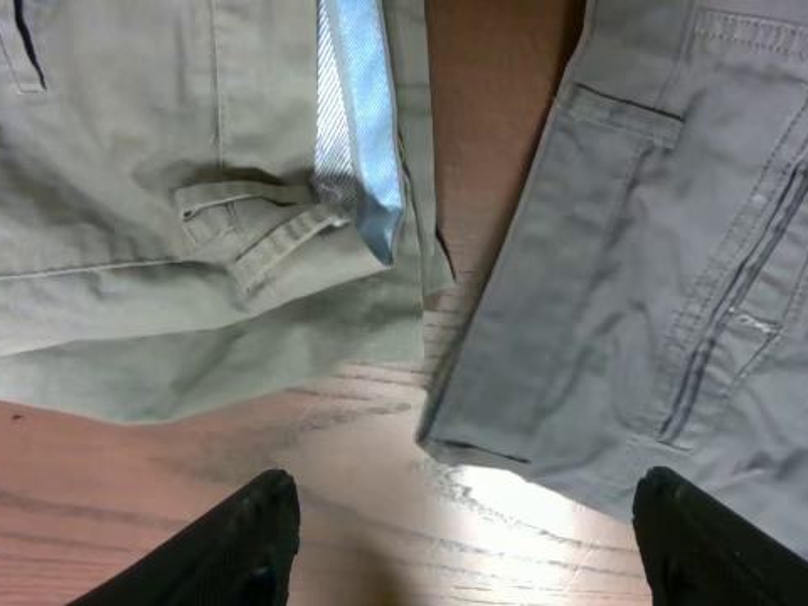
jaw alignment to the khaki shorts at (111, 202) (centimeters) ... 13.1 left, then 1.8 up
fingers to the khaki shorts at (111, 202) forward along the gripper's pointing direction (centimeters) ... 12.5
